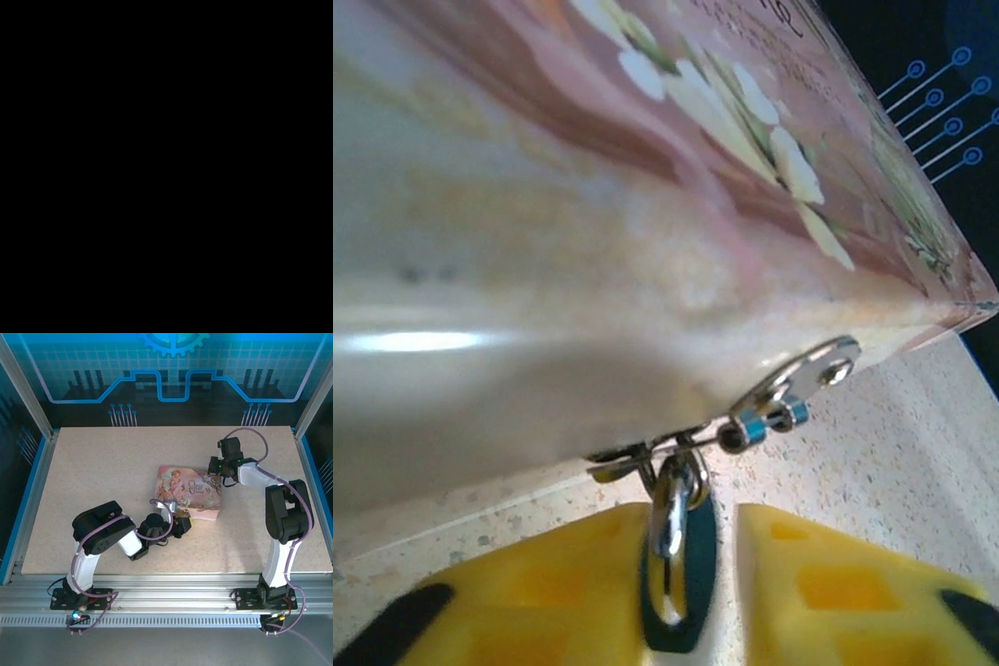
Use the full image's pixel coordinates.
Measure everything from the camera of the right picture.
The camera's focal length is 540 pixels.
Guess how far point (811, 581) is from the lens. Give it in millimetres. roughly 69 mm
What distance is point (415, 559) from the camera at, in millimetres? roughly 94 mm
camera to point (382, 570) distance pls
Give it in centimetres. roughly 9 cm
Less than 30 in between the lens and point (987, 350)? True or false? true
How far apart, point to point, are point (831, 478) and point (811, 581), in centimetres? roughly 15 cm
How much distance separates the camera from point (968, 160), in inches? roughly 21 in
